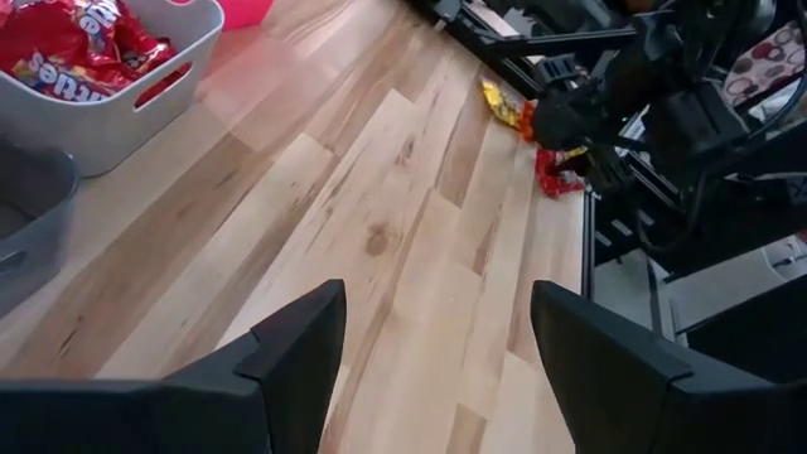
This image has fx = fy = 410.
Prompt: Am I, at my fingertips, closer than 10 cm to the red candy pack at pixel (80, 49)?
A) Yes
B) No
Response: B

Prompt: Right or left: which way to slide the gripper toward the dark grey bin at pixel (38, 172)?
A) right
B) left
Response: B

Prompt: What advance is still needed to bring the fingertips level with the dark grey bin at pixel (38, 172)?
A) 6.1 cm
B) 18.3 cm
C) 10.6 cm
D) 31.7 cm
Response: C

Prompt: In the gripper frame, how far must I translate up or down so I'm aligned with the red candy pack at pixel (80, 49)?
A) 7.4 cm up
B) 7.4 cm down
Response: A

